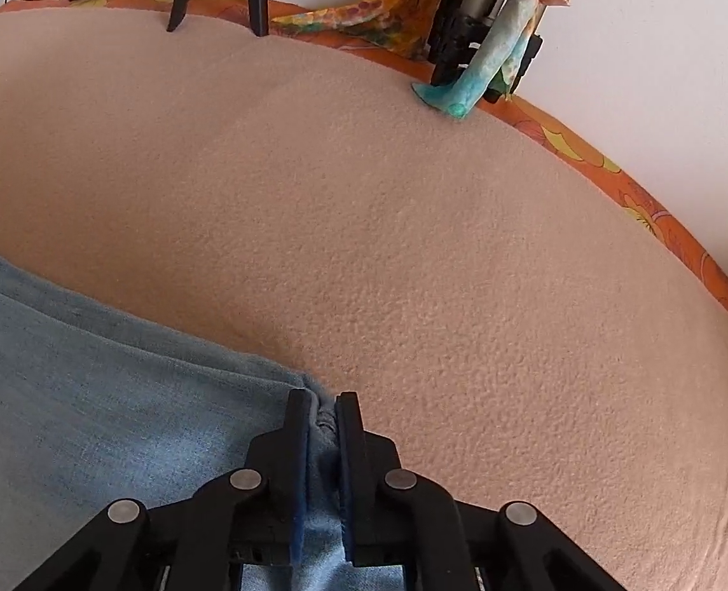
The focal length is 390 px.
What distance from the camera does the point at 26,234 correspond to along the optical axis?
130 mm

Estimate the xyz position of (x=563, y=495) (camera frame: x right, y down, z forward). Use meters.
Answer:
(0.093, 0.089, 0.144)

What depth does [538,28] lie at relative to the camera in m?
0.253

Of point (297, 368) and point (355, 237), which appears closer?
point (297, 368)

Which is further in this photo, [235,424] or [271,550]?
[235,424]

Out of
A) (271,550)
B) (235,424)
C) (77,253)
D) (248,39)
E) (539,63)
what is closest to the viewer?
(271,550)

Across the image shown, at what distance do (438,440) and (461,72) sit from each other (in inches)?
9.30

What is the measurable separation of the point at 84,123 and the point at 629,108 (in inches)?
17.01

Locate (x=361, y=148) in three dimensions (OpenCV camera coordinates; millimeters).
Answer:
(0, -81, 206)

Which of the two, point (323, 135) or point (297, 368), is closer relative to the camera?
point (297, 368)

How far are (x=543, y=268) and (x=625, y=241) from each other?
0.115 meters

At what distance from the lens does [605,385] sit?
0.588 ft

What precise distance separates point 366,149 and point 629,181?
287mm

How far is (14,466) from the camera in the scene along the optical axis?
0.084 m

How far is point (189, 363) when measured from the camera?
0.119 metres

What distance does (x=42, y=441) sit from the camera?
0.091 meters

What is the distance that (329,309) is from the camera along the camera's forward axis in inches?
6.09

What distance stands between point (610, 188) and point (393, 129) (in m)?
0.209

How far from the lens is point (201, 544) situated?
0.053 m

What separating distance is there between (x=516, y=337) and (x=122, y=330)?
6.59 inches

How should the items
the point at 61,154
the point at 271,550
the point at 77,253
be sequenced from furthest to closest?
the point at 61,154, the point at 77,253, the point at 271,550

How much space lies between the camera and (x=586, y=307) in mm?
200

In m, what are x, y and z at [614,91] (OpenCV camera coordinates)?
(0.235, -0.185, 0.268)
